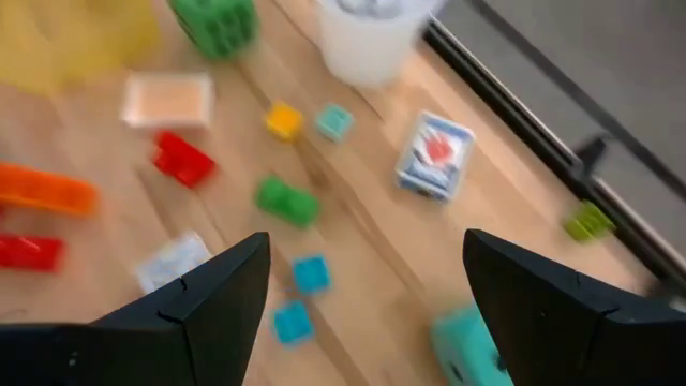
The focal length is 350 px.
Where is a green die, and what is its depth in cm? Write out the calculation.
Pixel: (590, 224)
Edges: (575, 239), (602, 212)
Size in pixels = √((602 − 575)² + (239 − 212)²) = 38 px
Real size ≈ 4.0 cm
Distance = focal length × real size ÷ size in pixels = 350 × 4.0 ÷ 38 = 36.8 cm
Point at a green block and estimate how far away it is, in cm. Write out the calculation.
Pixel: (289, 203)
Edges: (259, 188), (315, 216)
Size in pixels = √((315 − 259)² + (216 − 188)²) = 63 px
Real size ≈ 6.5 cm
Distance = focal length × real size ÷ size in pixels = 350 × 6.5 ÷ 63 = 36.1 cm
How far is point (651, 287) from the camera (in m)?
0.371
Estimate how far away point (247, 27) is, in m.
0.426
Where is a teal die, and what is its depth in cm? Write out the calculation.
Pixel: (334, 119)
Edges: (320, 113), (348, 131)
Size in pixels = √((348 − 320)² + (131 − 113)²) = 33 px
Real size ≈ 3.9 cm
Distance = focal length × real size ÷ size in pixels = 350 × 3.9 ÷ 33 = 41.4 cm
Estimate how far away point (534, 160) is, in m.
0.423
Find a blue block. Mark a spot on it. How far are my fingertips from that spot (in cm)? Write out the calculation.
Where the fingertips would meet: at (375, 250), depth ≈ 10.9 cm
Blue block: at (294, 327), depth ≈ 32.0 cm
Forward = object depth − fingertip depth = 32.0 − 10.9 = 21.1 cm
Right of the fingertips ≈ -5.4 cm
Down from the fingertips ≈ 10.7 cm
Total distance = √(forward² + right² + down²) = √(21.1² + (-5.4)² + 10.7²) = 24.3 cm
